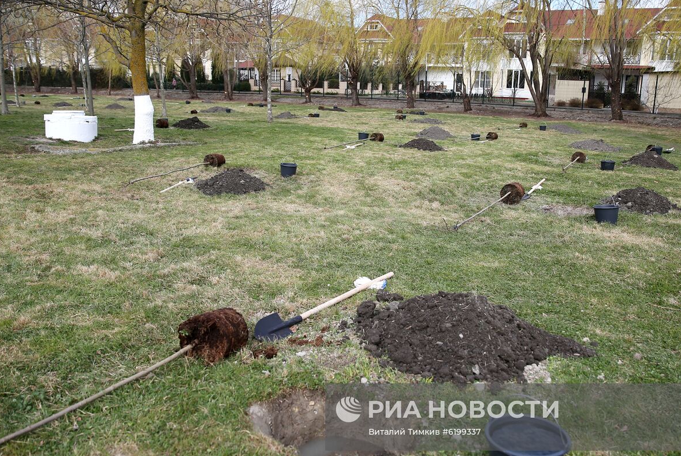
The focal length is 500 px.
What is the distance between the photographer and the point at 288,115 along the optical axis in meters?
22.7

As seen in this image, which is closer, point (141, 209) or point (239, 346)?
point (239, 346)

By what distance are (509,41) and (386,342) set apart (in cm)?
2434

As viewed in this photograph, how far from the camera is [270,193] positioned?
8.75 metres

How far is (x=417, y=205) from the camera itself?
8446mm

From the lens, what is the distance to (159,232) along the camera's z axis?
638cm

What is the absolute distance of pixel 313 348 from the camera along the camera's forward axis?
372 cm

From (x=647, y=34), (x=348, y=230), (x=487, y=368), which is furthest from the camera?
(x=647, y=34)

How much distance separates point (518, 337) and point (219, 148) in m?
10.8

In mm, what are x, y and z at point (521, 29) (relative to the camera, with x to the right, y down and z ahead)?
(9086, -9978, 25916)

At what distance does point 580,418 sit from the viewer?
10.0 feet

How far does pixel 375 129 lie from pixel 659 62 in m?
25.1

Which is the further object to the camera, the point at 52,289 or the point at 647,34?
the point at 647,34

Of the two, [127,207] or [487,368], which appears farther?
[127,207]

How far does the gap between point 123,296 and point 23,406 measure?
1.60m

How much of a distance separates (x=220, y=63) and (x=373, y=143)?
2305 cm

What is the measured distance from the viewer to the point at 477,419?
2991 millimetres

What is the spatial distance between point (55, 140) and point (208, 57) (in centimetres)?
2927

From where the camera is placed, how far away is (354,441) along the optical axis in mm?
2955

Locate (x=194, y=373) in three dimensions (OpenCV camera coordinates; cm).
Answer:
(-98, 98, 332)

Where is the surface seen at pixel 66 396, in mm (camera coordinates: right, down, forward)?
(-1687, 1039, 3020)

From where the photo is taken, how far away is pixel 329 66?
30.3 metres

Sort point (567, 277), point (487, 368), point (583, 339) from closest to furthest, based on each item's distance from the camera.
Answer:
point (487, 368), point (583, 339), point (567, 277)
